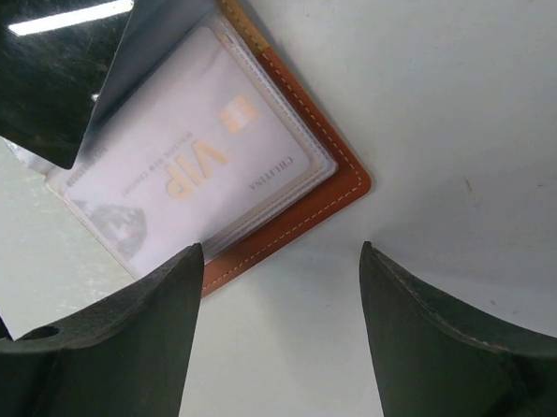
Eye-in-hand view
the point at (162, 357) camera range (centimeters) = 9.9
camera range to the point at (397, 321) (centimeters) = 10.0
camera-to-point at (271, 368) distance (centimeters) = 18.4
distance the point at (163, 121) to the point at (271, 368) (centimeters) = 11.9
